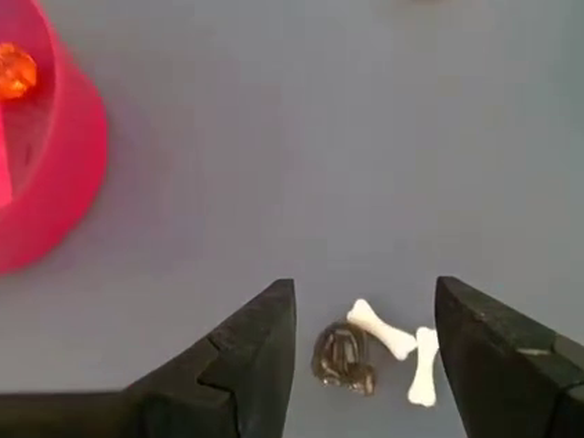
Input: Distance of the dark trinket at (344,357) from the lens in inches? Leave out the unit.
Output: 5.7
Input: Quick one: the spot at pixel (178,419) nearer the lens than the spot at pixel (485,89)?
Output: Yes.
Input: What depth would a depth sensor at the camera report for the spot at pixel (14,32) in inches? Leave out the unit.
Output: 7.6
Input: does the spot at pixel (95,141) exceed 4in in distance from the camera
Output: Yes.
